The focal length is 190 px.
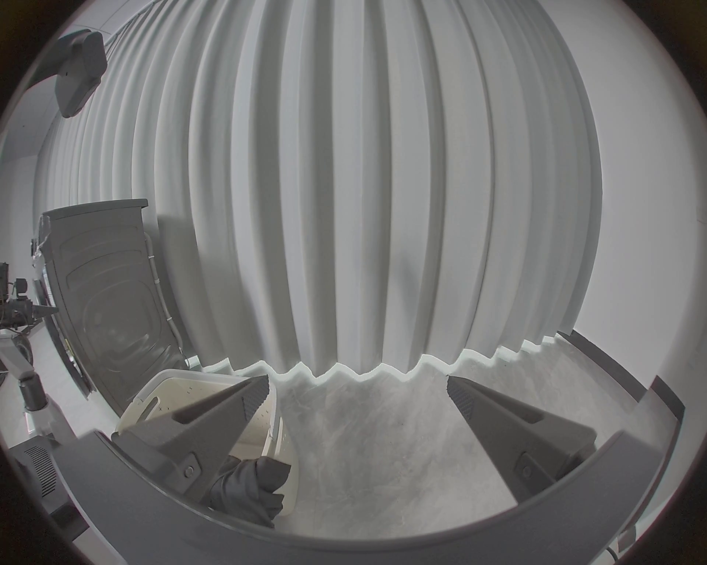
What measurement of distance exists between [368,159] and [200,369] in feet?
3.988

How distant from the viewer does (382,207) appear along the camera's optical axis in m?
0.627

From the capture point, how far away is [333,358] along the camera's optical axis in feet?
2.764

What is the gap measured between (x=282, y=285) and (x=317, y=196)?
362 mm

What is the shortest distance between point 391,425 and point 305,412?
334 millimetres

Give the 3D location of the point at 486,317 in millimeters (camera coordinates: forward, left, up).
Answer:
(795, -630, -170)

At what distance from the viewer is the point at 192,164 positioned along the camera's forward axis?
50.5 centimetres

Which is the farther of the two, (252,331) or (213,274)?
(252,331)

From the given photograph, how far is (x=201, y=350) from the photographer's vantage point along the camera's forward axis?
76.2cm

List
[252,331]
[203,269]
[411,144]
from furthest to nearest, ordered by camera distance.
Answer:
[252,331]
[203,269]
[411,144]

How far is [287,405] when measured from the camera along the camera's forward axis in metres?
0.676

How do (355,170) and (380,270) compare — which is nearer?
(355,170)

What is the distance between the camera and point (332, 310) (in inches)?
30.12

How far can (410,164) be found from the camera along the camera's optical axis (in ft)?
1.857

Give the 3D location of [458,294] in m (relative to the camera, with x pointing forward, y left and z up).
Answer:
(0.733, -0.433, -0.049)

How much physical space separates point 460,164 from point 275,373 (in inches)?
47.36

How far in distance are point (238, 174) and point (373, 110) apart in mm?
520

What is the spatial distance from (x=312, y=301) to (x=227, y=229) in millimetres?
449

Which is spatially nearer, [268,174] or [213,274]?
[268,174]

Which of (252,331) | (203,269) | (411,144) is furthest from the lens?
(252,331)

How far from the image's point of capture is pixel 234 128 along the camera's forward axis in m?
0.529

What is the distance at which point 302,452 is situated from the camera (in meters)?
0.487

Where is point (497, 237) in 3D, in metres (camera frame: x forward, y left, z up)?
(0.678, -0.601, 0.187)
